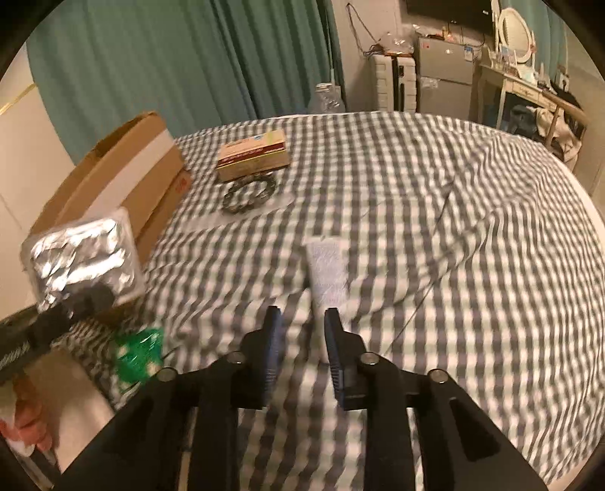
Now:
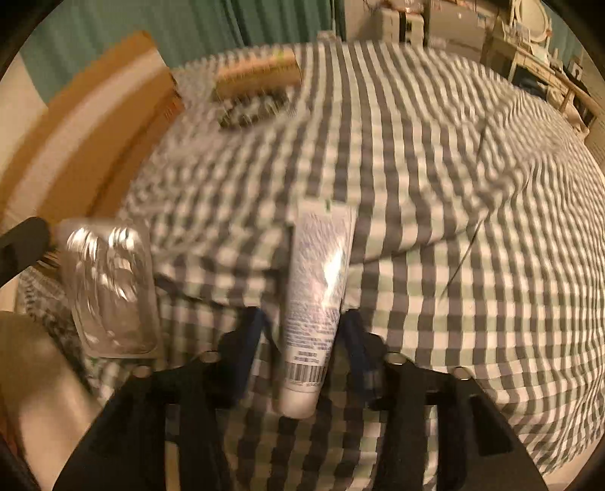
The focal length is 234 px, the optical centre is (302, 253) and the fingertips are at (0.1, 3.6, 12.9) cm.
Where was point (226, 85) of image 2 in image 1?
[226, 165]
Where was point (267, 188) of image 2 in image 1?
[257, 269]
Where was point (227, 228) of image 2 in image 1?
[228, 299]
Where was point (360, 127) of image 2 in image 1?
[333, 211]
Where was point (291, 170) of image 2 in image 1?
[276, 254]
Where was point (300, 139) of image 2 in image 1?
[284, 226]
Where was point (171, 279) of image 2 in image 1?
[187, 333]
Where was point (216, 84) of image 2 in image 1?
[218, 161]
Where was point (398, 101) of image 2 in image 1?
[370, 179]
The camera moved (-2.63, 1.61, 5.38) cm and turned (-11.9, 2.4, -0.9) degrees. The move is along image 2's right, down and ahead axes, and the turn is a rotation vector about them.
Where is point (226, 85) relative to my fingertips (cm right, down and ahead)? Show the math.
In image 1: (226, 165)
Lens distortion: too large to triangulate
Depth by eye ≈ 21.1 cm
Right of the camera ≈ -8.9 cm
Down from the camera ≈ -19.7 cm
From the fingertips = (right, down, depth) - fingertips = (-8.9, -19.7, 21.1) - (0.1, 3.6, 12.9) = (-9.0, -23.3, 8.2) cm
Would closing now pinch that exact spot? no
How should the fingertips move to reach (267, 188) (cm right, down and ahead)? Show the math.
In image 1: (257, 269)
Lens distortion: too large to triangulate
Depth by eye ≈ 15.9 cm
Right of the camera ≈ -2.5 cm
Down from the camera ≈ -4.6 cm
From the fingertips = (right, down, depth) - fingertips = (-2.5, -4.6, 15.9) - (0.1, 3.6, 12.9) = (-2.6, -8.2, 3.0) cm
Would closing now pinch that exact spot? no
